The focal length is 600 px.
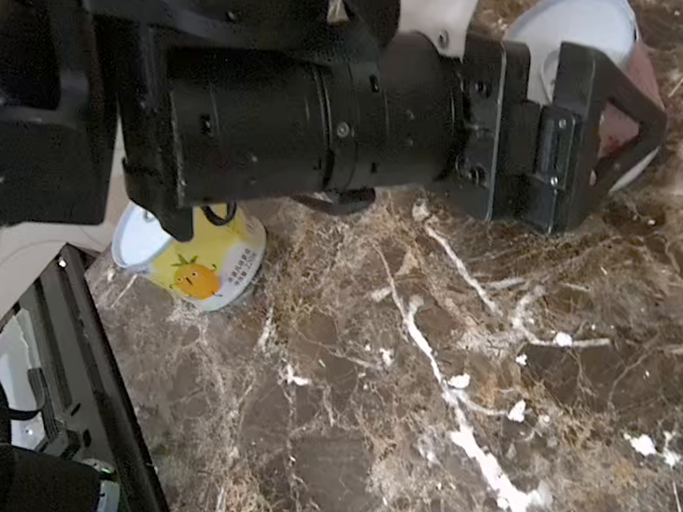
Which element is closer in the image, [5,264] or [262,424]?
[262,424]

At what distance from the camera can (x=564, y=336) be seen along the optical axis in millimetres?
269

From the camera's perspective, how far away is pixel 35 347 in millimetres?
610

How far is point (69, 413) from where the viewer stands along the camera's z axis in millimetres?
508

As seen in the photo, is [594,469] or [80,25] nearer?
[80,25]

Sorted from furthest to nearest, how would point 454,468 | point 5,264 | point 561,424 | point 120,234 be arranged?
1. point 5,264
2. point 120,234
3. point 454,468
4. point 561,424

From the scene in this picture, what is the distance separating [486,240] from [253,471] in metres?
0.18

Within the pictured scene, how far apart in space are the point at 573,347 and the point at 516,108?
0.362ft

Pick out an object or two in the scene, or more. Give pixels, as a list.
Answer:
- dark-pink can (579,26)

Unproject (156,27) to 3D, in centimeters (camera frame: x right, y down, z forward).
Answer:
(-4.5, -5.6, 18.9)

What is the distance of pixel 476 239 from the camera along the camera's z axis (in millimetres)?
337

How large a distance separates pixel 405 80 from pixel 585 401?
14.8 centimetres

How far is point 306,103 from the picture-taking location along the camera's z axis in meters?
0.21

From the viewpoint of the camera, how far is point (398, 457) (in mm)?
301

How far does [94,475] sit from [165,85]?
0.954 ft

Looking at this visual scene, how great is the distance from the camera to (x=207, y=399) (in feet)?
1.40

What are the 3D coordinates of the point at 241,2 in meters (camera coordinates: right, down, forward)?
(-0.022, -0.061, 0.176)

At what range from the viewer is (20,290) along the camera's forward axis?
0.69 meters
